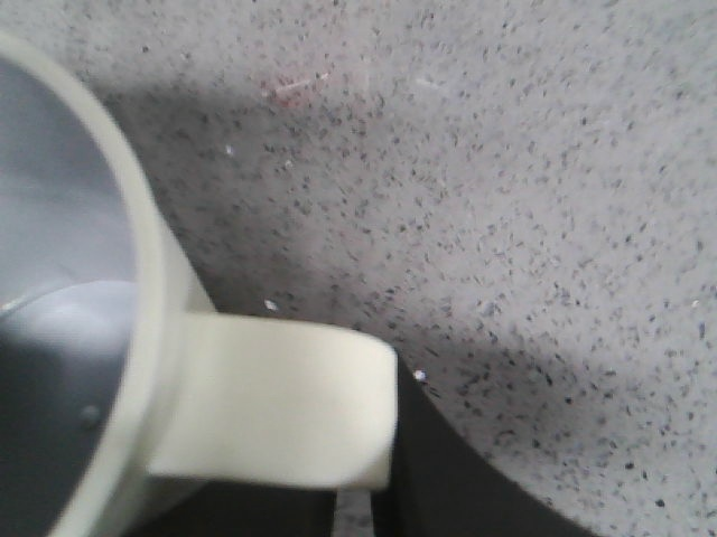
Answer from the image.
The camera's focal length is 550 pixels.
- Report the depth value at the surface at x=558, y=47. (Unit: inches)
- That's 7.9 inches.
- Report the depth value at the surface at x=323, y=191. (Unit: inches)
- That's 6.9 inches.
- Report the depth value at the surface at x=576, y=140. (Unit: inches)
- That's 7.4 inches.
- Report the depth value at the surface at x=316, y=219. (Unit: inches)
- That's 6.8 inches.
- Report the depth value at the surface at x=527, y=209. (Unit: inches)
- That's 7.0 inches.
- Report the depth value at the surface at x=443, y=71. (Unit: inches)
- That's 7.7 inches.
